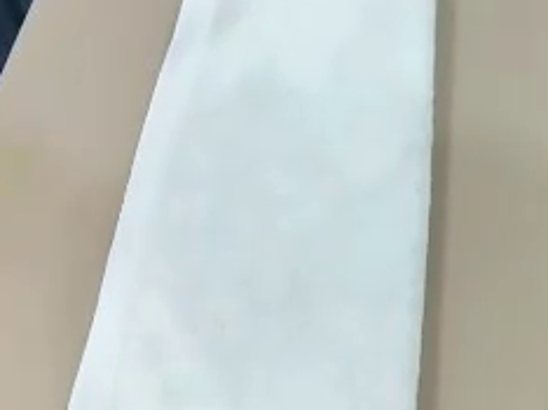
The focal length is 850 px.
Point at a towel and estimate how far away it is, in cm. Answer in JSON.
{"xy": [258, 312], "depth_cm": 43.0}
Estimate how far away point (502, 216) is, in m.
0.470
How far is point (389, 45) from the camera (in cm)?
52.6
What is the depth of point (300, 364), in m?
0.416
